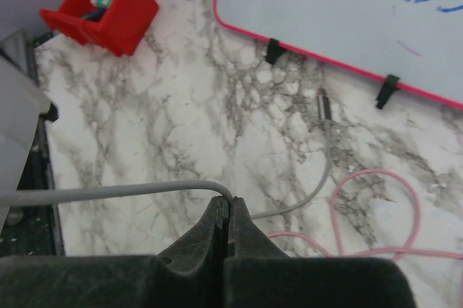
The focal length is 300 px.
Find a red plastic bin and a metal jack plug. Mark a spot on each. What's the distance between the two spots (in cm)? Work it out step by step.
Red plastic bin: pixel (102, 23), depth ≈ 41.6 cm
Metal jack plug: pixel (323, 106), depth ≈ 36.5 cm
Gap across the image ≈ 32.2 cm
Depth gap = 41.6 − 36.5 = 5.1 cm
Straight-line distance = √(gap across the image² + depth gap²) = √(32.2² + 5.1²) = 32.6 cm
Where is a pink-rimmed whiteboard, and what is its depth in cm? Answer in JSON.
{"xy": [374, 34], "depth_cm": 32.2}
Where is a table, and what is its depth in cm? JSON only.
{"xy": [155, 123], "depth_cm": 44.0}
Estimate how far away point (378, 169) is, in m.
0.337
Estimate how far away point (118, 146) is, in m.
0.447
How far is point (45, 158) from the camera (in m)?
0.482
